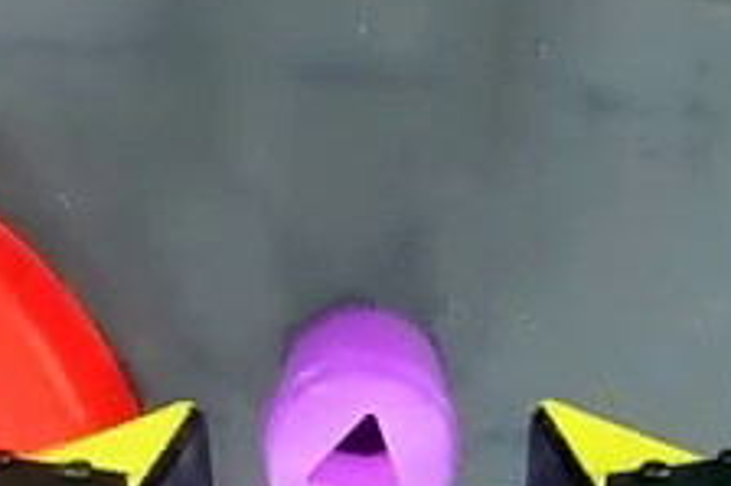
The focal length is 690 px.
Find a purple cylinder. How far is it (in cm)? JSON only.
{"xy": [360, 425], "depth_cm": 9.8}
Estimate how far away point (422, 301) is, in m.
0.153
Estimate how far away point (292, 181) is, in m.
0.154
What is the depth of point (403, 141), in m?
0.156
